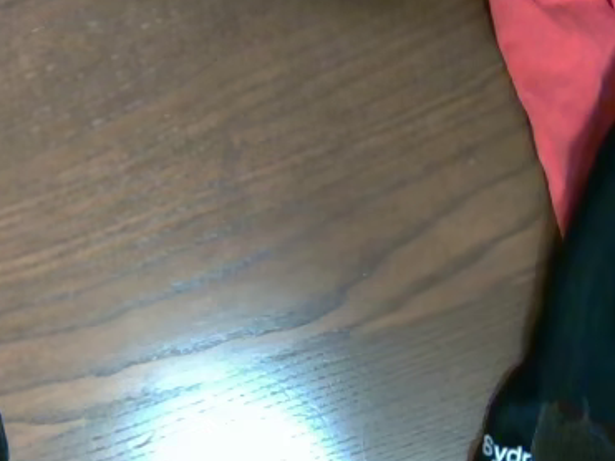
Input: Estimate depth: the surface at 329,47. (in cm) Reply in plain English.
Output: Its depth is about 24 cm.
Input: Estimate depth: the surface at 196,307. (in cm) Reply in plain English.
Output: Maybe 25 cm.
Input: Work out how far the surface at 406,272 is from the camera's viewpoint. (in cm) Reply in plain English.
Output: Around 25 cm.
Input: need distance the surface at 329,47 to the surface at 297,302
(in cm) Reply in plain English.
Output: approx 12 cm
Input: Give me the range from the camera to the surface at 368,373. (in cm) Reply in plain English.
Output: Close to 26 cm.
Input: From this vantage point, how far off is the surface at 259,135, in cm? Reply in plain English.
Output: Its depth is about 24 cm.
